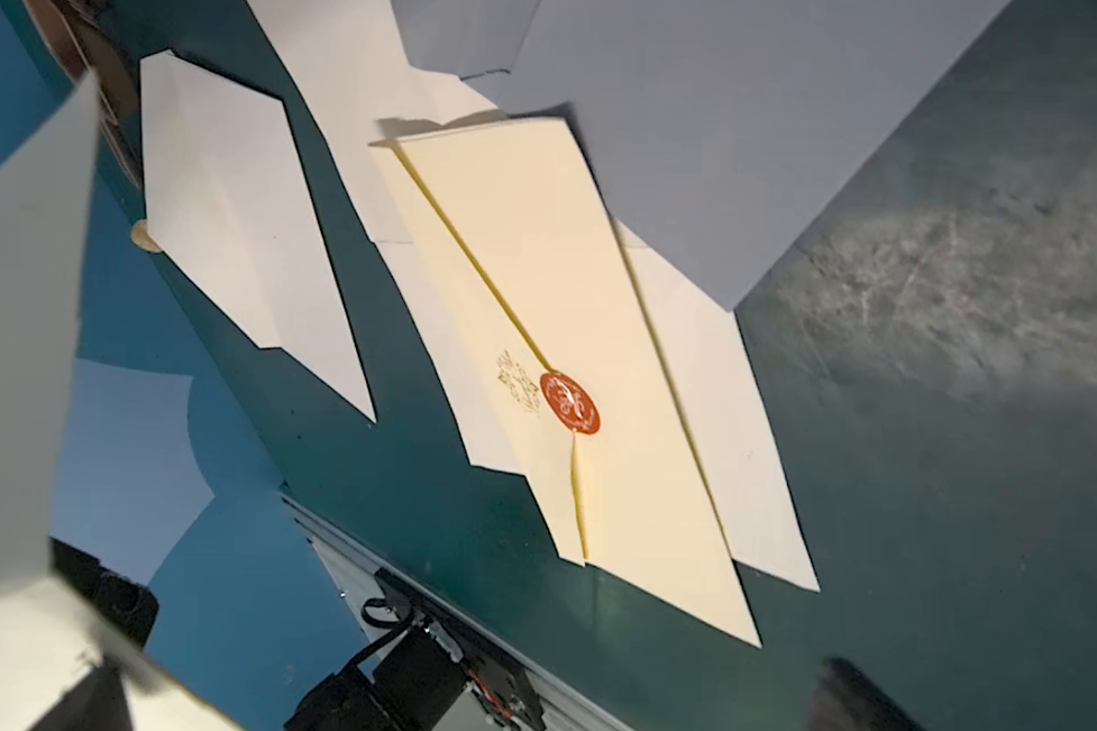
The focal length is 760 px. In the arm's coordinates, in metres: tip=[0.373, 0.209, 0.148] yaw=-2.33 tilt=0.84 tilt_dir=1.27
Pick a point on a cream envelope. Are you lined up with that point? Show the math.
Cream envelope: at (600, 311)
Spot straight below the gripper: (911, 190)
Error right in the image ≈ -0.067 m
Error up in the image ≈ -0.087 m
Image right, in the arm's axes = (cos(yaw), sin(yaw)) = (cos(-2.33), sin(-2.33)) = (-0.688, -0.725)
Image up, in the arm's axes = (-sin(yaw), cos(yaw)) = (0.725, -0.688)
Move = error right × image right + error up × image up = -0.067 × (-0.688, -0.725) + (-0.087) × (0.725, -0.688) = (-0.017, 0.108) m
Goal = tip + move = (0.373, 0.209) + (-0.017, 0.108) = (0.356, 0.317) m
Distance to move = √((-0.017)² + 0.108²) = 0.109 m
Lined up (within 0.02 m)? 0.109 ≥ 0.02, so no
